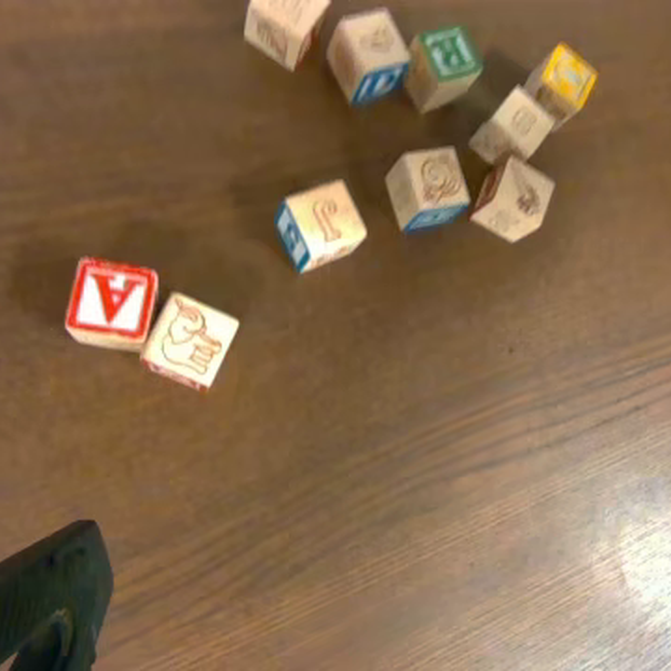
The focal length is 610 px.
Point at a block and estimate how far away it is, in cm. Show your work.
Pixel: (112, 301)
Edge pixels: (72, 297), (152, 313)
Span in pixels = sqrt((152 - 72)**2 + (313 - 297)**2) = 82 px
Real span ~ 3.1 cm
Distance from the camera = focal length * real span / span in pixels = 610 * 3.1 / 82 = 23.1 cm
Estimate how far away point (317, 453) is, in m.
0.293
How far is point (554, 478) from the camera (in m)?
0.337
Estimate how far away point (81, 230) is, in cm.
27.4
